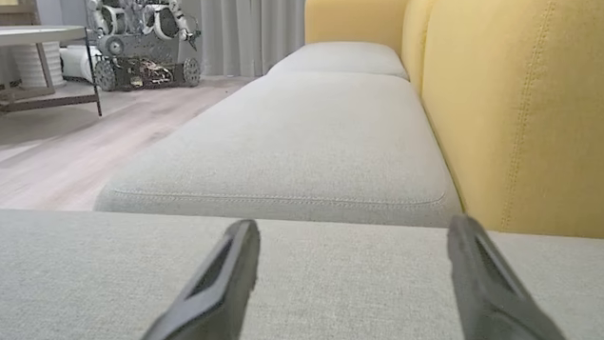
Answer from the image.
Taking depth into account, the point at (409,14) and the point at (288,178) are 177.5 cm apart.
Taking depth into account, the point at (415,247) and the point at (229,164) are 38.2 cm apart.
Taking depth into account, the point at (118,250) and the point at (175,230) are 6.4 cm apart.
The picture puts the point at (288,178) at a depth of 69.8 cm.
